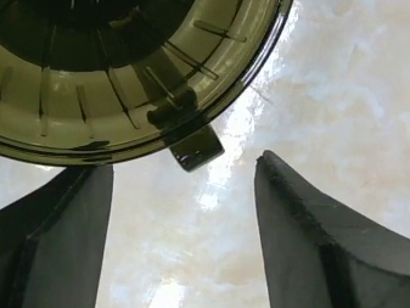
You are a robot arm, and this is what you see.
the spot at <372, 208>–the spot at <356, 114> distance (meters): 0.055
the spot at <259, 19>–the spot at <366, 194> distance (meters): 0.155
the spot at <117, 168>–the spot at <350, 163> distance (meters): 0.114
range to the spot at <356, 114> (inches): 9.0
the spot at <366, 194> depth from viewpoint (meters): 0.250
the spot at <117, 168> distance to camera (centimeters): 21.6
